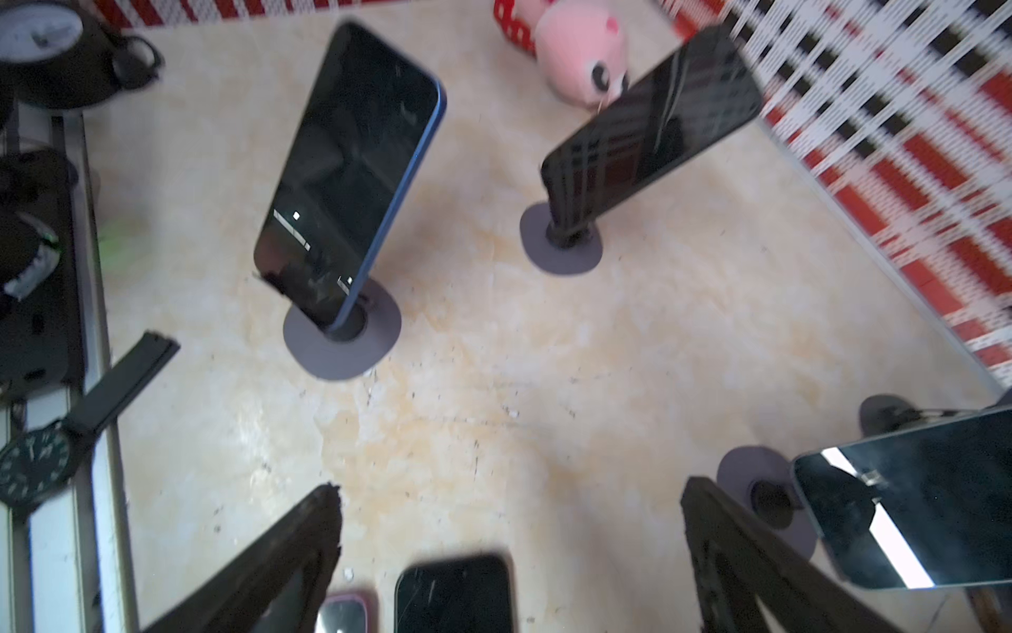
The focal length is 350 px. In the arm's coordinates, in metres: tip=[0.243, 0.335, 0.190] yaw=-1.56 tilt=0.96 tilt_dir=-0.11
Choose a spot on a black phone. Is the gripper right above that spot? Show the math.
Black phone: at (697, 97)
Spot straight below the gripper: (465, 509)
Gap right in the picture ~ 0.124 m
Gap up in the picture ~ 0.215 m
Picture right, in the arm's axes = (cos(yaw), sin(yaw)) = (cos(-1.56), sin(-1.56)) = (0.011, -1.000)
Picture up, in the arm's axes = (-sin(yaw), cos(yaw)) = (1.000, 0.011)
Move = gap right * picture right + gap up * picture up = 0.124 * (0.011, -1.000) + 0.215 * (1.000, 0.011) = (0.216, -0.122) m
New position = tip + move = (0.243, 0.335) + (0.216, -0.122) = (0.459, 0.213) m
Length of the move = sqrt(0.216**2 + (-0.122)**2) = 0.248 m
Lined up (within 0.02 m)? 0.248 >= 0.02, so no
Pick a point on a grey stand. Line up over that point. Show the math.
Grey stand: at (342, 354)
Spot straight below the gripper: (465, 509)
Gap right in the picture ~ -0.100 m
Gap up in the picture ~ 0.100 m
Picture right, in the arm's axes = (cos(yaw), sin(yaw)) = (cos(-1.56), sin(-1.56)) = (0.011, -1.000)
Picture up, in the arm's axes = (-sin(yaw), cos(yaw)) = (1.000, 0.011)
Move = gap right * picture right + gap up * picture up = -0.100 * (0.011, -1.000) + 0.100 * (1.000, 0.011) = (0.099, 0.101) m
New position = tip + move = (0.243, 0.335) + (0.099, 0.101) = (0.342, 0.436) m
Length of the move = sqrt(0.099**2 + 0.101**2) = 0.141 m
Lined up before the move (within 0.02 m)? 0.141 >= 0.02, so no
